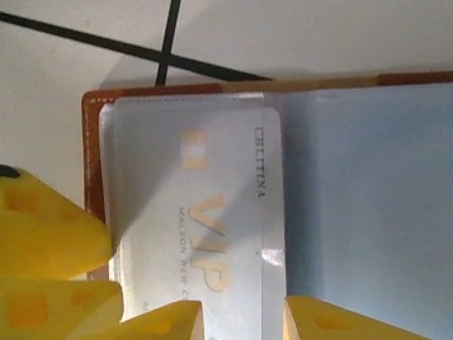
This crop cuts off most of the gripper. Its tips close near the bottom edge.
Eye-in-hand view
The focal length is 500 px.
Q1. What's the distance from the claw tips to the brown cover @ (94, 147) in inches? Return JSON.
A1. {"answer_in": 3.8}

